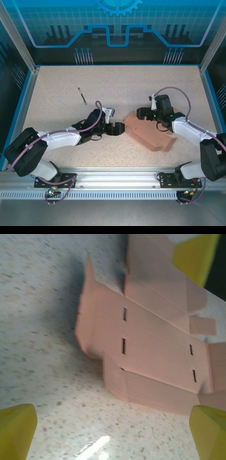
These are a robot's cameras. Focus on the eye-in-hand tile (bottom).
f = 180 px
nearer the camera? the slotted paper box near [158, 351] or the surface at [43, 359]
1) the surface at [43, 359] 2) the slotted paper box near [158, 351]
1

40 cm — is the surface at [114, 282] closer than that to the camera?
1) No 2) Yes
2

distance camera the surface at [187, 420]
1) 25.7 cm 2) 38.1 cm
1

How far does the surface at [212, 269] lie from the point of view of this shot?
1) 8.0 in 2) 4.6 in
2

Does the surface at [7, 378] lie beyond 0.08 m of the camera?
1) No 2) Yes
2

